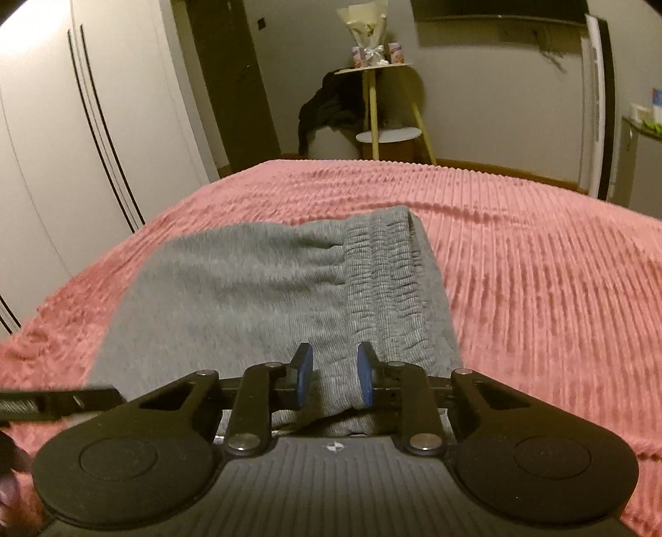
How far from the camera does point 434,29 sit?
50.72 inches

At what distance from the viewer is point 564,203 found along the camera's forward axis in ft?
1.17

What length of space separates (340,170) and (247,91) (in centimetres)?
240.0

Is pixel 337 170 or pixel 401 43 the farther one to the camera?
pixel 401 43

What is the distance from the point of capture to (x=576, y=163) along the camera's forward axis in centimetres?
122.6

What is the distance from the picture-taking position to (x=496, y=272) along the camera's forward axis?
28.2 cm

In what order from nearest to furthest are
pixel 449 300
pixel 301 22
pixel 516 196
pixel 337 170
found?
pixel 449 300 < pixel 516 196 < pixel 337 170 < pixel 301 22

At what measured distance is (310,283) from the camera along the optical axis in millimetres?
222

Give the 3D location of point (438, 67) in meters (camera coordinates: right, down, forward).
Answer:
(0.615, -1.258, 1.435)

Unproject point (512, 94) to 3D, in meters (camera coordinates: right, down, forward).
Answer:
(0.978, -1.023, 1.272)

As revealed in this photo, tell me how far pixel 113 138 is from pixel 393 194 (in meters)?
1.29

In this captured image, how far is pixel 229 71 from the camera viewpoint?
2288mm

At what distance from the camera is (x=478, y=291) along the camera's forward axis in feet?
0.88

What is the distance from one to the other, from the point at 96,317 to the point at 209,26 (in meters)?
3.14

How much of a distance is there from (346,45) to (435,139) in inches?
35.03

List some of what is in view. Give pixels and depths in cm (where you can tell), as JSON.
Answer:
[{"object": "gathered waistband", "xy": [384, 269]}, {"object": "pants", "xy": [248, 285]}, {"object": "small round side table", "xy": [389, 135], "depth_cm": 165.3}, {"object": "pink ribbed bedspread", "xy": [538, 289], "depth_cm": 25.0}]

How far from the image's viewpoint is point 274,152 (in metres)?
2.61

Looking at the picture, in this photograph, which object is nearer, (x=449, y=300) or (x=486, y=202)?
(x=449, y=300)
